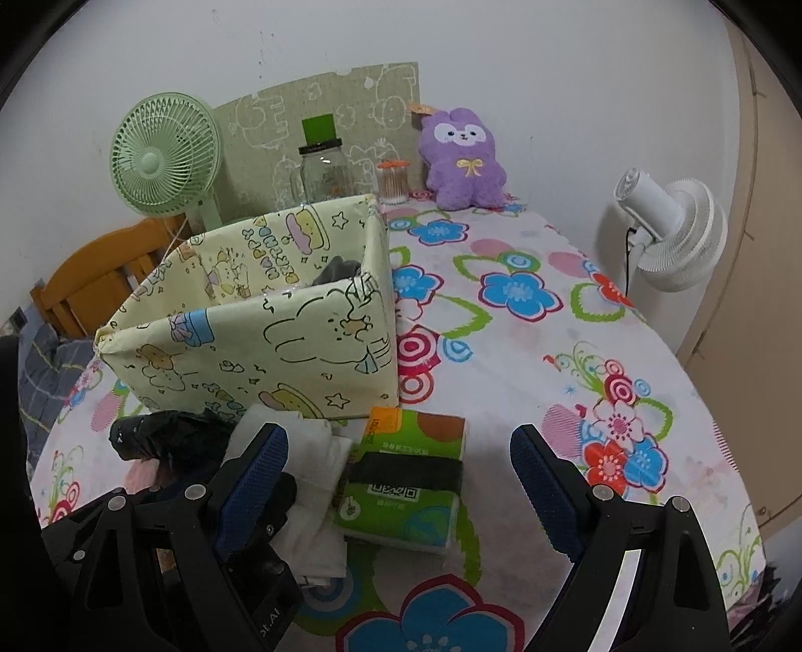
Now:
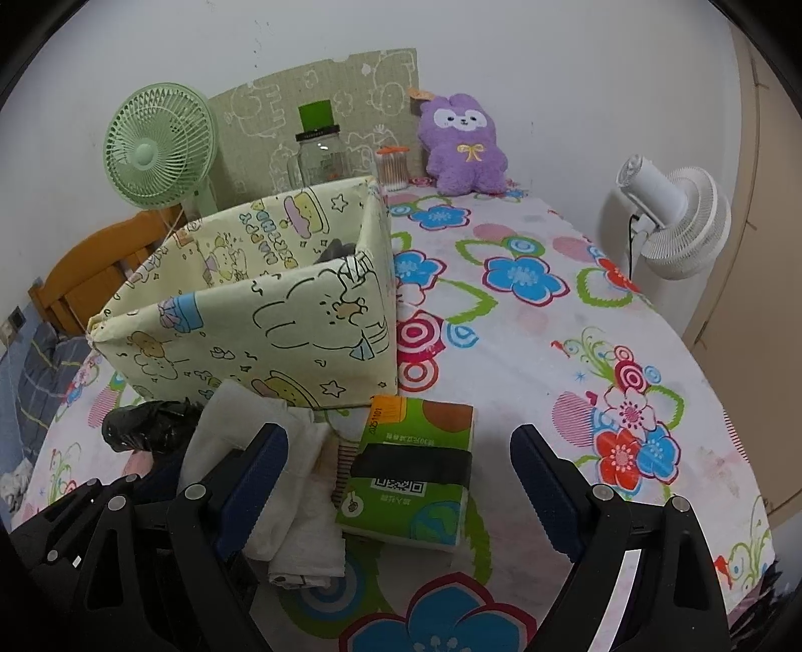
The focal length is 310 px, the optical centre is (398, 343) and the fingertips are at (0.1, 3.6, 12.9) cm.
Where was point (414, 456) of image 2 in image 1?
[409, 464]
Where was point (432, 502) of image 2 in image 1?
[425, 507]
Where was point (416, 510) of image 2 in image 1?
[409, 515]
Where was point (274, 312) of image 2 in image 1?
[284, 328]
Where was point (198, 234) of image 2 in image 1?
[201, 248]
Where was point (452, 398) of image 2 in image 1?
[445, 410]
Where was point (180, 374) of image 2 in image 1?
[188, 386]
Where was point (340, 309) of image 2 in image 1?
[347, 326]
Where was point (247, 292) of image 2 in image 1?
[258, 309]
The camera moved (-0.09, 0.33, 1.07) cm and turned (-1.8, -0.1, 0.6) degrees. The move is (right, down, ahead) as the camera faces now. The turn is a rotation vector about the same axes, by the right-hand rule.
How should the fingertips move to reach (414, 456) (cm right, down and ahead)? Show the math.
Same point in image 1: (409, 464)
Lens distortion: small
Without the rotation = (409, 464) rotated by (1.8, 0.1, -0.6) degrees = (411, 453)
Shift in x = 411 - 414 = -3 px, too small to triangulate
Depth ~ 13.2 cm
Right of the camera ~ 0.7 cm
Down from the camera ~ 5.0 cm
Offset = (right, down, depth) - fingertips = (0.7, 5.0, 13.2) - (0.1, 3.6, 12.9) = (0.6, 1.4, 0.3) cm
Would closing now pinch that exact spot? maybe
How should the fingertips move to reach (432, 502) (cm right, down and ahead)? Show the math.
Same point in image 1: (425, 507)
Lens distortion: too large to triangulate
Depth ~ 11.5 cm
Right of the camera ~ 1.4 cm
Down from the camera ~ 6.6 cm
Offset = (right, down, depth) - fingertips = (1.4, 6.6, 11.5) - (0.1, 3.6, 12.9) = (1.3, 3.0, -1.4) cm
Would closing now pinch that exact spot? no
